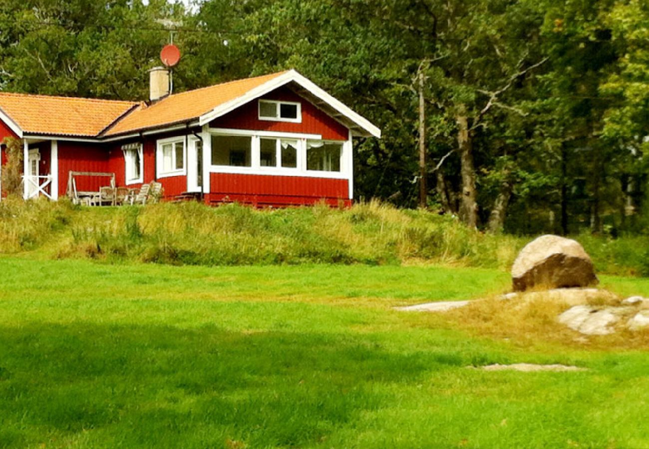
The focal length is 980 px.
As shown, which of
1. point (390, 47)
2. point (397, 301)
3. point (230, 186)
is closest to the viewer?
point (397, 301)

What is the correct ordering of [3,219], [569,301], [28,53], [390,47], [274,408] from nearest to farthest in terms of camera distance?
[274,408] → [569,301] → [3,219] → [390,47] → [28,53]

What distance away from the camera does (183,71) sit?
5750cm

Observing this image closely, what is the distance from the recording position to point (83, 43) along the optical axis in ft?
186

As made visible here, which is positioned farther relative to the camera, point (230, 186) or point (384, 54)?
point (384, 54)

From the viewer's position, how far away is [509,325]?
43.1ft

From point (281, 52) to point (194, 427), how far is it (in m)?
41.9

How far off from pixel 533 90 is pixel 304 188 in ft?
38.4

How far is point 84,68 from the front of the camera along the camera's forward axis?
186 ft

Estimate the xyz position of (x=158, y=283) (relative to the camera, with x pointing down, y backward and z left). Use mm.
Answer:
(1083, -17969, 3040)

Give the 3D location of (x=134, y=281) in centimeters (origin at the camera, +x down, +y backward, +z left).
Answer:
(105, -1806, 351)

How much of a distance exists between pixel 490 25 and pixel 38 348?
106 feet

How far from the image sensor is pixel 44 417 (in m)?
7.62

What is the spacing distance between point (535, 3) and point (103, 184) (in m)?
17.9

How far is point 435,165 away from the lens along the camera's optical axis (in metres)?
45.2

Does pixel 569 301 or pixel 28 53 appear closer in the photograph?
pixel 569 301

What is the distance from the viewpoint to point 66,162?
37.4 m

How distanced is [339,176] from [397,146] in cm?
1001

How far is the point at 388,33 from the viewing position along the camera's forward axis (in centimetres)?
4347

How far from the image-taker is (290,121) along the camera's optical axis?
3603 cm

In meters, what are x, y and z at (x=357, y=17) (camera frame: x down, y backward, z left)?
(-9.28, -43.88, -1.48)

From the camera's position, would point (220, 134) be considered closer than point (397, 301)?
No

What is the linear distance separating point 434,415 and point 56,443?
9.67 feet
